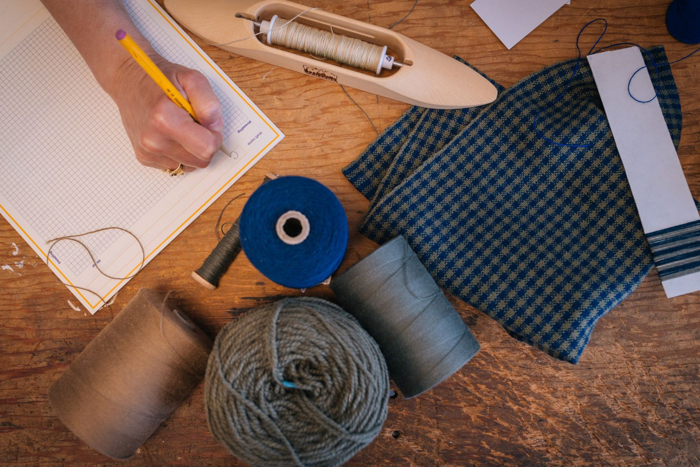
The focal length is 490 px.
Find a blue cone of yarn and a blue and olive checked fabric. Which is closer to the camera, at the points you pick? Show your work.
Blue cone of yarn: at (304, 252), depth: about 32.6 cm
Blue and olive checked fabric: at (516, 204), depth: about 41.4 cm
Compare the depths: 32.6 < 41.4
Answer: blue cone of yarn
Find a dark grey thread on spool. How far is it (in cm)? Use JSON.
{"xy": [222, 249], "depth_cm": 39.9}
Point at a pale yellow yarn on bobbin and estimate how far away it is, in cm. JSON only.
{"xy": [327, 45], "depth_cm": 40.2}
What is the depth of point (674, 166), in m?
0.403
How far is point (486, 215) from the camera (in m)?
0.414
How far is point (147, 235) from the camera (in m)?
0.415
